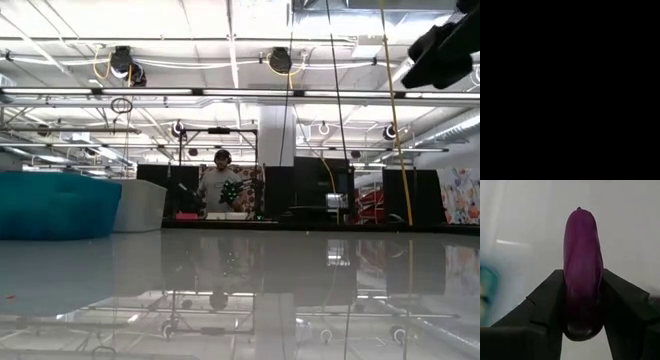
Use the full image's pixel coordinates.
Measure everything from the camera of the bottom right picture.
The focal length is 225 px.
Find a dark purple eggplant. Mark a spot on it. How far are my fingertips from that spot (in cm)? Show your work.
Where the fingertips would meet: pixel (579, 282), depth ≈ 11.0 cm
Dark purple eggplant: pixel (583, 265), depth ≈ 8.7 cm
Forward = object depth - fingertip depth = 8.7 - 11.0 = -2.3 cm
Right of the fingertips ≈ 0.0 cm
Down from the fingertips ≈ -1.1 cm
Total distance = √(forward² + right² + down²) = √((-2.3)² + 0.0² + (-1.1)²) = 2.5 cm
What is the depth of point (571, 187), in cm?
33.4
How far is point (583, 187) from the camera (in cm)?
33.6
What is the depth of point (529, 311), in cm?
6.5
